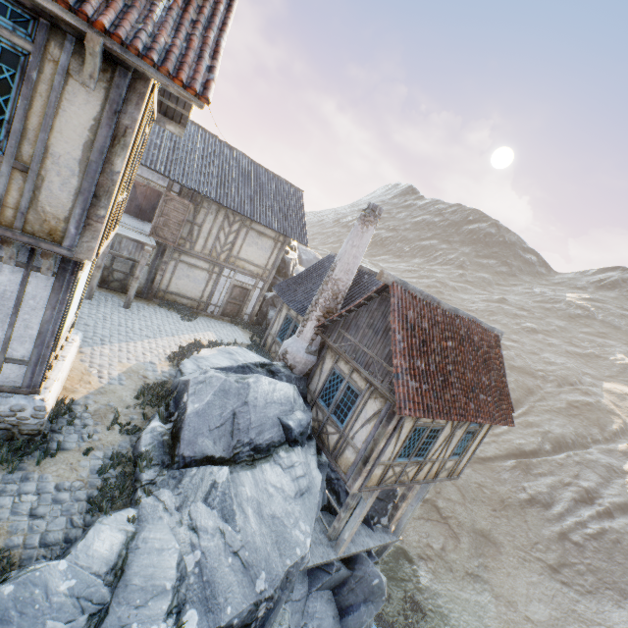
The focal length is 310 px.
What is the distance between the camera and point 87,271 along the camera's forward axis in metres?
7.40

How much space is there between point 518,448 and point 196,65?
124 feet

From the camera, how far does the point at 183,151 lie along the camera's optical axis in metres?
14.8

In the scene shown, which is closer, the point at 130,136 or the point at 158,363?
the point at 130,136

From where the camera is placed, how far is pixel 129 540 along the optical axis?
17.0 feet

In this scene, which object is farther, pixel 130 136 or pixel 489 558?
pixel 489 558

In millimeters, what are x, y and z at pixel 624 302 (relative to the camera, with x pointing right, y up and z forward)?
(75849, 2756, 76688)

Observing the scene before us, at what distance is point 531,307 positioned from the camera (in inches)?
2702

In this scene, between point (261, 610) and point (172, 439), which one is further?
point (172, 439)

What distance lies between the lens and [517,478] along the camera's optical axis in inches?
1084

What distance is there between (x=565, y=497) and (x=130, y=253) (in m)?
36.0

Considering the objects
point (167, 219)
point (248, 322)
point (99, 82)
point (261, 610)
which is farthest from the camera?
point (248, 322)

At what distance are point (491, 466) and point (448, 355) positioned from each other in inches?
987

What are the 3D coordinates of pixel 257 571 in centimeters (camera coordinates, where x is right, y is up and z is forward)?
(-101, -460, 561)

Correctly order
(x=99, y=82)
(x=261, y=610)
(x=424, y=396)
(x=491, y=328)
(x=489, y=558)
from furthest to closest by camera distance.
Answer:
(x=489, y=558), (x=491, y=328), (x=424, y=396), (x=261, y=610), (x=99, y=82)

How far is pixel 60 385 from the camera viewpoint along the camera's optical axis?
22.2 feet

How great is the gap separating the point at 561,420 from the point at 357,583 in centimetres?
3528

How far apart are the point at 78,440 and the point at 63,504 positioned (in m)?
1.59

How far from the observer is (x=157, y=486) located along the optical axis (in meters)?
6.40

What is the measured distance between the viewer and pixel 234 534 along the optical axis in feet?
19.6

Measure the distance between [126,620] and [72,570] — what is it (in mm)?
1016

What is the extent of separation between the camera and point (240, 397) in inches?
347

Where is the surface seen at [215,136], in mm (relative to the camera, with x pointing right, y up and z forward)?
(-5285, 9492, 16828)
